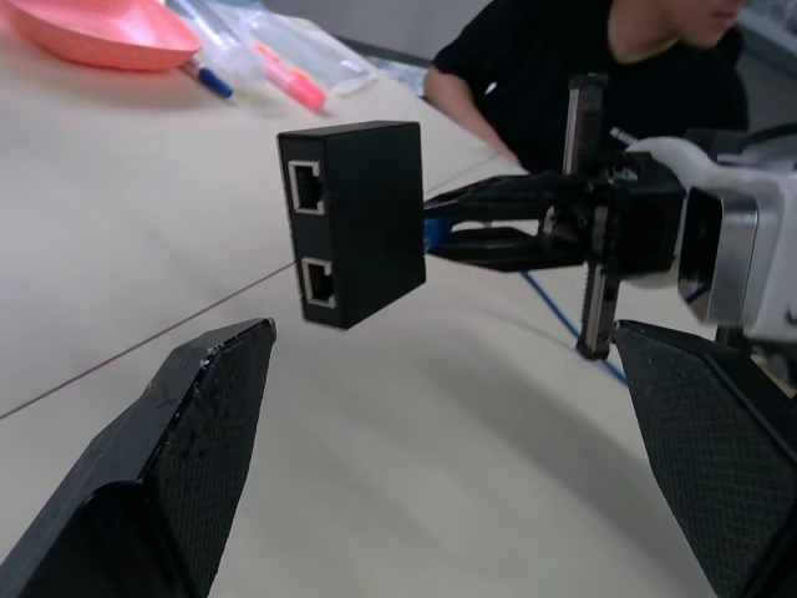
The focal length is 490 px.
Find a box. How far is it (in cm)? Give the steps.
Position in the image: (356, 218)
Edges: (347, 125), (370, 314)
Size in pixels = sqrt((370 - 347)^2 + (314 - 125)^2) = 190 px
True size ≈ 5.6 cm
Distance from the camera = focal length * true size / size in pixels = 490 * 5.6 / 190 = 14.4 cm
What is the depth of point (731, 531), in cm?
6.5
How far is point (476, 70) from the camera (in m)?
0.857
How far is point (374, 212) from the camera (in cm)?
14.3
